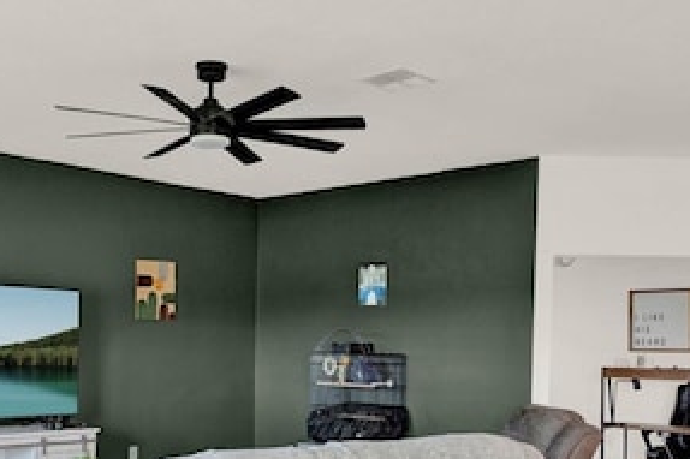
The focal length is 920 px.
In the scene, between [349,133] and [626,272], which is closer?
[349,133]

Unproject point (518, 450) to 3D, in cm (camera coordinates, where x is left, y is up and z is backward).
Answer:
(-73, -94, -390)

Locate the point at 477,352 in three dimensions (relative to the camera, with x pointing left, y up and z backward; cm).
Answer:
(-95, -90, -674)

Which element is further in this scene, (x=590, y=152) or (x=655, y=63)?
(x=590, y=152)

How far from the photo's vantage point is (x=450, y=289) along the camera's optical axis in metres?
6.94

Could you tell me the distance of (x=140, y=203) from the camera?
730cm

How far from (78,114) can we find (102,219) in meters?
1.79

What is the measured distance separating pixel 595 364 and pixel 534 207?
343cm

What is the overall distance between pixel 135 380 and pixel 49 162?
5.97ft

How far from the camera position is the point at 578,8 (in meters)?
3.69

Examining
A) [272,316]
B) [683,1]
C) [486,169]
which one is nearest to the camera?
[683,1]

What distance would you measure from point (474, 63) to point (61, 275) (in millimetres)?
3705

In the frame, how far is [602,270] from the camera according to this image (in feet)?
30.9

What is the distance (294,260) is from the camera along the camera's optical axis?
794 centimetres

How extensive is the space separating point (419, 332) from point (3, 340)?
308 centimetres

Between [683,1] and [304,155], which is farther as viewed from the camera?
[304,155]

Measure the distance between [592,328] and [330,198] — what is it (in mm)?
3338

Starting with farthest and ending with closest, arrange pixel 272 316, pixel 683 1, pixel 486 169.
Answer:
pixel 272 316 → pixel 486 169 → pixel 683 1

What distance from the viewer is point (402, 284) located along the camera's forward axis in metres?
7.24

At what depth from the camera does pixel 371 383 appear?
24.0ft

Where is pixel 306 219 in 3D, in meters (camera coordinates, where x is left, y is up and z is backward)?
(0.34, 0.07, -7.91)

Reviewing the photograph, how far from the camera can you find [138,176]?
7.25 metres

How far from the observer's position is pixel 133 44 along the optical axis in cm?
404
